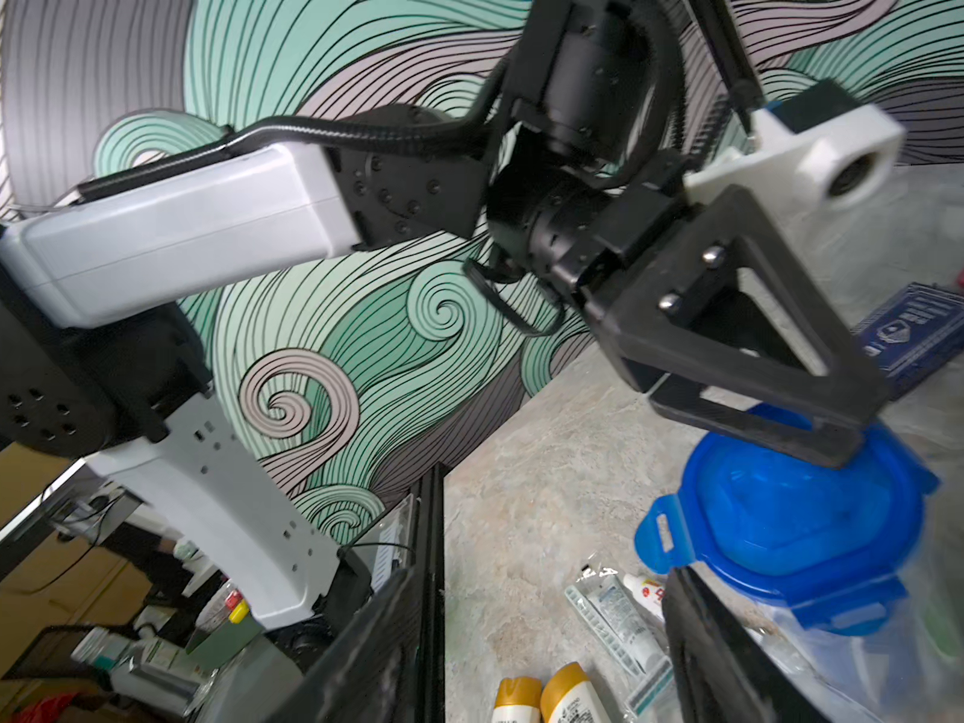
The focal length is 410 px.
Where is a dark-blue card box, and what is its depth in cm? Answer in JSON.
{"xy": [926, 333], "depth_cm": 30.3}
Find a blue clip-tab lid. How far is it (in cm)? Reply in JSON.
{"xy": [802, 513], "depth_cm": 15.6}
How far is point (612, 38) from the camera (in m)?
0.18
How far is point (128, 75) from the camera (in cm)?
47.0
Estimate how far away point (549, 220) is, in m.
0.20
